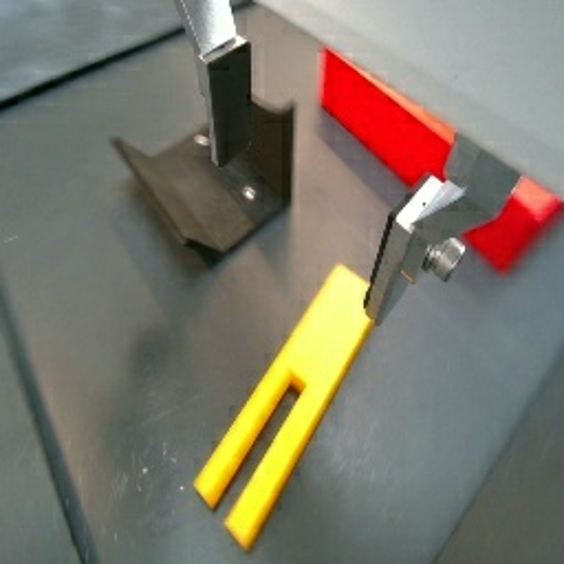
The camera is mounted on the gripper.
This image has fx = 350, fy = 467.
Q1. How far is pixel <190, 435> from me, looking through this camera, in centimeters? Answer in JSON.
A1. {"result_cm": 21.4}

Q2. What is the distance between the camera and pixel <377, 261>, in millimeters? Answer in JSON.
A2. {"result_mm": 122}

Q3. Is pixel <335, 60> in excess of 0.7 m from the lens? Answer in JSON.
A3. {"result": false}

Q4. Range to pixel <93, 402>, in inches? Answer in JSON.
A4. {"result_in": 8.8}

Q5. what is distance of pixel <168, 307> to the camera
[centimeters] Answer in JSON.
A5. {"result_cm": 25.9}

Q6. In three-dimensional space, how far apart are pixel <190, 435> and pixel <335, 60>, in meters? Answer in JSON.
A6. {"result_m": 0.292}

